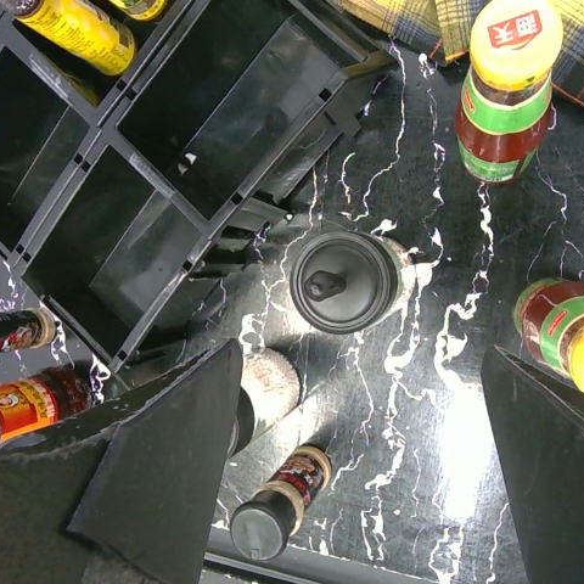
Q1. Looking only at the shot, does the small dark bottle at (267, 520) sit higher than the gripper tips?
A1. no

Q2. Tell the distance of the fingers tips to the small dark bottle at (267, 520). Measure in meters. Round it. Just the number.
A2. 0.21

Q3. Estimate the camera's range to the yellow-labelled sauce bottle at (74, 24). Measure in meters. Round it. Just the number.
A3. 0.34

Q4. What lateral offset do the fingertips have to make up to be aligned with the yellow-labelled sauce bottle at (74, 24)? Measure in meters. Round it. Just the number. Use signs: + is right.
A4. -0.21

